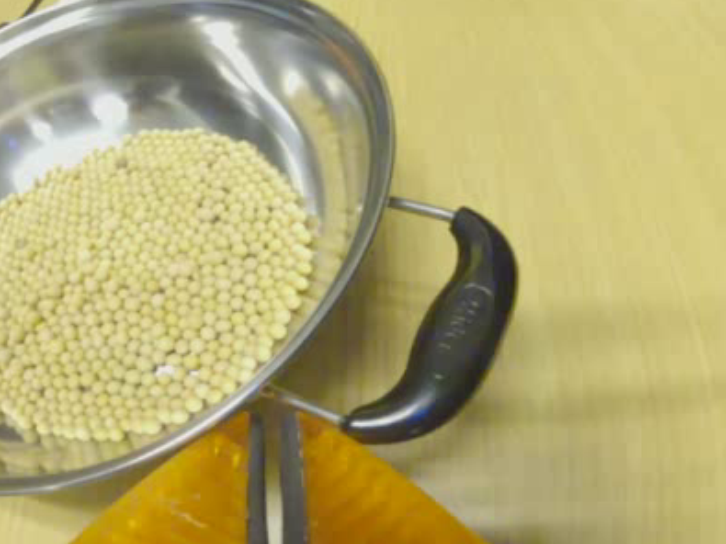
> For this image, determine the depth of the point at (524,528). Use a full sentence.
From where the picture was taken, the point at (524,528) is about 7 inches away.
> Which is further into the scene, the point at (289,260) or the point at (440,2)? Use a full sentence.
Given the point at (289,260) and the point at (440,2), the farther one from the lens is the point at (440,2).
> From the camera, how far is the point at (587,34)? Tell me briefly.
The point at (587,34) is at a depth of 13 inches.
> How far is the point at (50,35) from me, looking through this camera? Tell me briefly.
The depth at the point at (50,35) is 10 inches.
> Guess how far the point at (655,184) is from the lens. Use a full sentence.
Looking through the camera, the point at (655,184) is about 10 inches away.
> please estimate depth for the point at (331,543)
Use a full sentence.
Measured from the camera, the point at (331,543) is 4 inches away.
